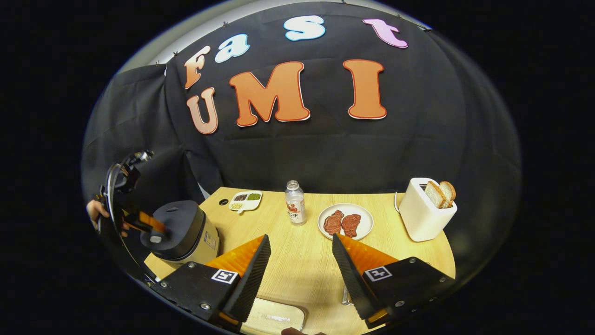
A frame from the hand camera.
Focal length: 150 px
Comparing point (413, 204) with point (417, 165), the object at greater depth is point (417, 165).
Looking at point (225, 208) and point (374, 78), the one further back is point (225, 208).
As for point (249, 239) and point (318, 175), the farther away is point (318, 175).
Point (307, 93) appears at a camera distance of five hundred seventeen millimetres.
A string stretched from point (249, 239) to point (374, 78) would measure eight hundred thirty-two millimetres.
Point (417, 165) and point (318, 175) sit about five hundred millimetres from each other.
